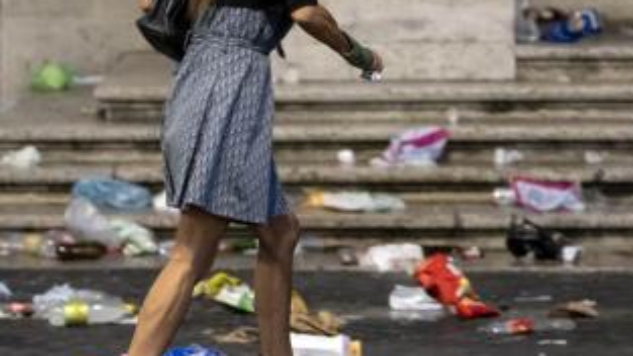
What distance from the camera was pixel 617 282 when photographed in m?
14.5

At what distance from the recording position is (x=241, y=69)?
10525 mm

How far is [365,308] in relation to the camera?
543 inches

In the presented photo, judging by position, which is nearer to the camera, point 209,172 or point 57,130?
point 209,172

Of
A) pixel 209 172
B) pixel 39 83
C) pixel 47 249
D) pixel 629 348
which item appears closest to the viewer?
pixel 209 172

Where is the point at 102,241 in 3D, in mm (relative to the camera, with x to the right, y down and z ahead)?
(-927, 276, 15287)

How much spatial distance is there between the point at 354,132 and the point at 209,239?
5.92 metres

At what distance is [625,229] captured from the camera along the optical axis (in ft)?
50.6

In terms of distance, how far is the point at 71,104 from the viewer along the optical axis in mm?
18144

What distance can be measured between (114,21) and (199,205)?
368 inches

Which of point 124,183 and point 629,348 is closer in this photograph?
point 629,348

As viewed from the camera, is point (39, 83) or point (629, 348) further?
point (39, 83)

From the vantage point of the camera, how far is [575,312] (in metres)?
13.5

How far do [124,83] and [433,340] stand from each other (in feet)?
15.6

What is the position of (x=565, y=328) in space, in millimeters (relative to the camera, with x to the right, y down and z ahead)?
(923, 559, 13163)

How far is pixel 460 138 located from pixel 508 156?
25cm

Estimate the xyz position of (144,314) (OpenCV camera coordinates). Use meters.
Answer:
(-0.50, 0.40, 10.38)

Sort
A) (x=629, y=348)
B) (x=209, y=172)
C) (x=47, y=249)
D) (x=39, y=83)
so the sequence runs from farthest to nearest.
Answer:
(x=39, y=83) → (x=47, y=249) → (x=629, y=348) → (x=209, y=172)

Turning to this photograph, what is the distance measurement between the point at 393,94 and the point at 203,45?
6324 millimetres

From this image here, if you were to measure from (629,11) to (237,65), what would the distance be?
9.94 meters

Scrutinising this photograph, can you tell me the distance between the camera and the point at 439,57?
1740cm

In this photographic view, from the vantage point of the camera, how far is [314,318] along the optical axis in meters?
12.7

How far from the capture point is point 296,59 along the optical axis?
17.4m
